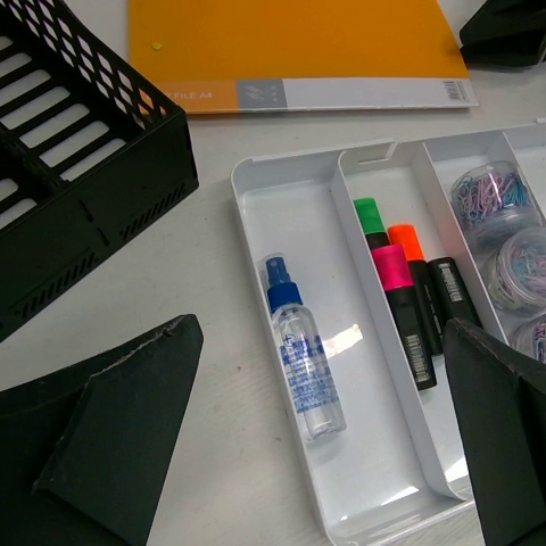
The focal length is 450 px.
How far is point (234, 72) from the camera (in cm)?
39.6
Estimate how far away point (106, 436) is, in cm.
9.1
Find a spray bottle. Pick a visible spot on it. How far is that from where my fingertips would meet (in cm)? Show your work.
Where the fingertips would meet: at (320, 327), depth ≈ 14.9 cm
Spray bottle: at (302, 364), depth ≈ 29.4 cm
Forward = object depth − fingertip depth = 29.4 − 14.9 = 14.5 cm
Right of the fingertips ≈ -1.7 cm
Down from the fingertips ≈ 4.1 cm
Straight-line distance = √(forward² + right² + down²) = √(14.5² + (-1.7)² + 4.1²) = 15.2 cm
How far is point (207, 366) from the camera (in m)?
0.310
